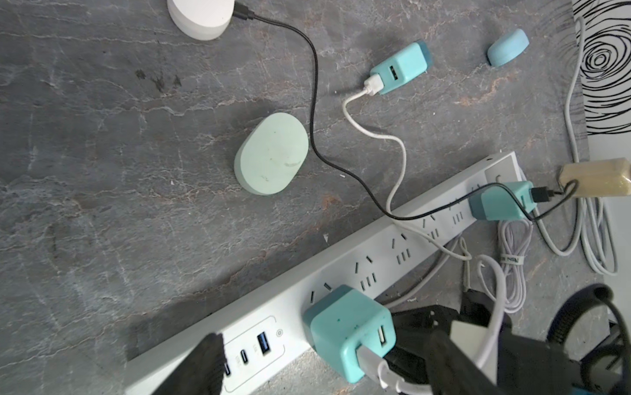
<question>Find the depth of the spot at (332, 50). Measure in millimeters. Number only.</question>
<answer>259</answer>
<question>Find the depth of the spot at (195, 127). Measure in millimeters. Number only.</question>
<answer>199</answer>
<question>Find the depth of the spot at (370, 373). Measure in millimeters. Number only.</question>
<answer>162</answer>
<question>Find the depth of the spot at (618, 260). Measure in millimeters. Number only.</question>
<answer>584</answer>
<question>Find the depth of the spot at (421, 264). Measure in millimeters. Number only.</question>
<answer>307</answer>
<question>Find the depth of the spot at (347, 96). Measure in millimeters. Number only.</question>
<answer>266</answer>
